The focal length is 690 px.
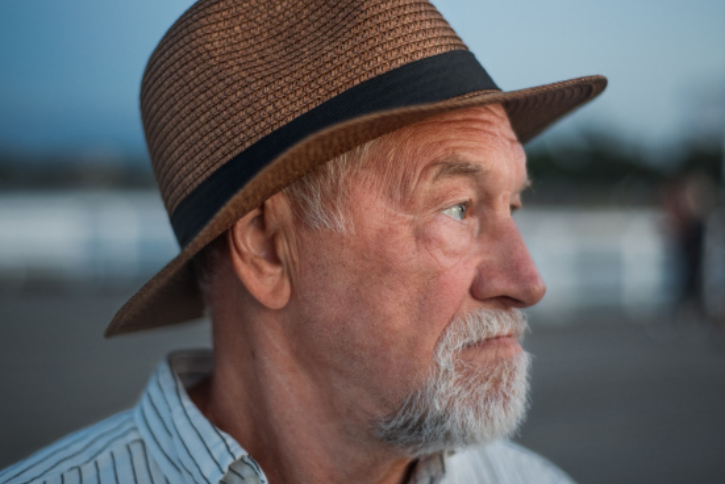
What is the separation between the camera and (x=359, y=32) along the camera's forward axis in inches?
58.1

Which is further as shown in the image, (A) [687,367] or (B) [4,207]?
(B) [4,207]

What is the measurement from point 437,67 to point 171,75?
0.62 metres

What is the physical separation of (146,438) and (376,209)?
2.57 feet

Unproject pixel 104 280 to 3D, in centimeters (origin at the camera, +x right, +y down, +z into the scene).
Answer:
(-484, 73, 1300)

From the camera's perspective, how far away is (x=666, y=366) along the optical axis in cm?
845

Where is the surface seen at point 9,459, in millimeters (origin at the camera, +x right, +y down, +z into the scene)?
(-2539, 1568, 5004)

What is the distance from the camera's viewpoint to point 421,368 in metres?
1.48

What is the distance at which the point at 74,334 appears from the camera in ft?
29.8

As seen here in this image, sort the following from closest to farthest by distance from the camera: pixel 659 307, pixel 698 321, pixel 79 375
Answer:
pixel 79 375, pixel 698 321, pixel 659 307

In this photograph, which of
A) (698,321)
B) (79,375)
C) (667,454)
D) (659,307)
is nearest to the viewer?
(667,454)

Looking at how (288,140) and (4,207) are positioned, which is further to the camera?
(4,207)

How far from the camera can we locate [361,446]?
156 cm

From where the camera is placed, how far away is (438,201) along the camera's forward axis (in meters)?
1.52

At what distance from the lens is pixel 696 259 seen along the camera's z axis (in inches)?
398

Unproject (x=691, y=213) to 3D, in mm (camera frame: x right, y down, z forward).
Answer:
(4712, -405, 9823)

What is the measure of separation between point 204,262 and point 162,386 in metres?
0.32

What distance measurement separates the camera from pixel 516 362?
1.59m

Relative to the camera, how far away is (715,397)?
7232 millimetres

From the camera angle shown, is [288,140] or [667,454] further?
[667,454]

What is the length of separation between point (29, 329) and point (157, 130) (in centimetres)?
856

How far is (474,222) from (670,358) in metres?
8.34

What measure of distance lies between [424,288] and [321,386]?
1.07ft
